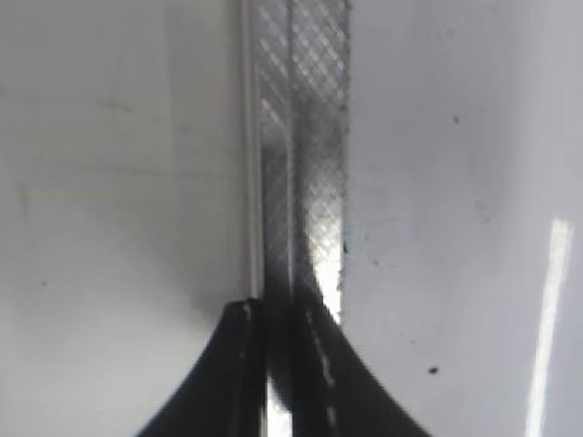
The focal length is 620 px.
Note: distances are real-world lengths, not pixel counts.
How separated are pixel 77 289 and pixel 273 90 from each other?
5.3 centimetres

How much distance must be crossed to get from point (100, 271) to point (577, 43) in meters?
0.10

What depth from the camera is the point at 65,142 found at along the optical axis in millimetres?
107

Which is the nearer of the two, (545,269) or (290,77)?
(290,77)

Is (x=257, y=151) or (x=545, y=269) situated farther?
(x=545, y=269)

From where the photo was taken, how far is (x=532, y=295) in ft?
0.43

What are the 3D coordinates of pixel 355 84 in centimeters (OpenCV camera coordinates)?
(1.1, -2.3, 10.8)

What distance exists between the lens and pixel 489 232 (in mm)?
122

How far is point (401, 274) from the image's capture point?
0.12m

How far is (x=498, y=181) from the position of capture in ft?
0.39

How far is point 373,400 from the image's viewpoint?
0.283 feet

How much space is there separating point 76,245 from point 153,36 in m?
0.04

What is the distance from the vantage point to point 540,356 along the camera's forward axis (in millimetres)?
137

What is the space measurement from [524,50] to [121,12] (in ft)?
0.23

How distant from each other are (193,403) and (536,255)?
3.07 inches

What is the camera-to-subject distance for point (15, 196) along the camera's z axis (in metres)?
0.11

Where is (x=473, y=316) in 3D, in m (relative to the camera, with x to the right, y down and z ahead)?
(0.036, 0.019, 0.129)

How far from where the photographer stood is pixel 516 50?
0.366 ft

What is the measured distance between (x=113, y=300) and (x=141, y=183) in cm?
2.5

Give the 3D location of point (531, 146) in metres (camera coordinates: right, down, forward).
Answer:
(0.044, -0.013, 0.118)

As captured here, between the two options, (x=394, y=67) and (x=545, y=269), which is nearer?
(x=394, y=67)
